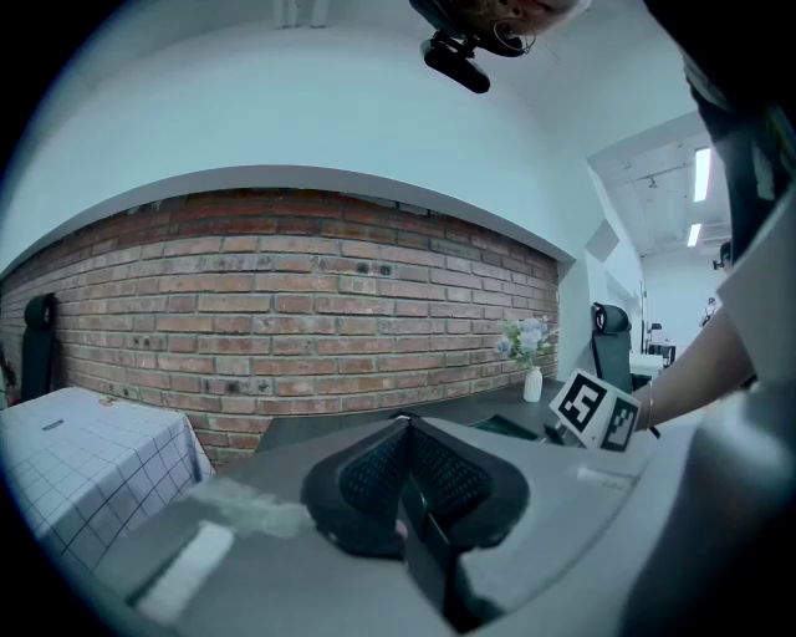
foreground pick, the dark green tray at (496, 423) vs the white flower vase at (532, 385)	The dark green tray
